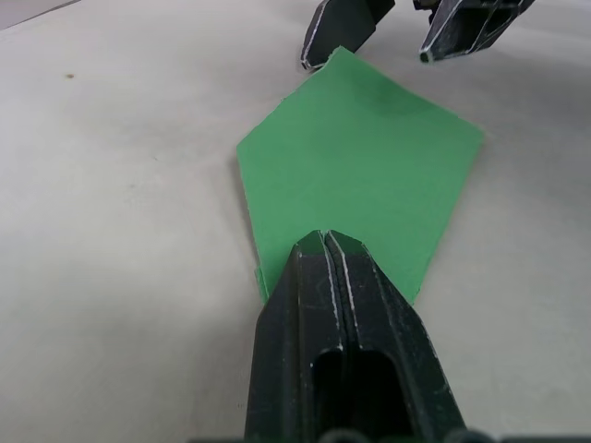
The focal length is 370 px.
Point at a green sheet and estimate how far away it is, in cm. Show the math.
Location: (355, 157)
Edge pixels: (237, 146), (443, 233)
Apparent span = sqrt((443 - 237)^2 + (233 - 146)^2) = 224 px
Physical span ≈ 7.5 cm
Depth = focal length * physical span / apparent span = 370 * 7.5 / 224 = 12.4 cm
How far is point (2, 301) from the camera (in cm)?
9.0
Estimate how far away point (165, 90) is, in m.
0.15
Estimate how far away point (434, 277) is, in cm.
9.9
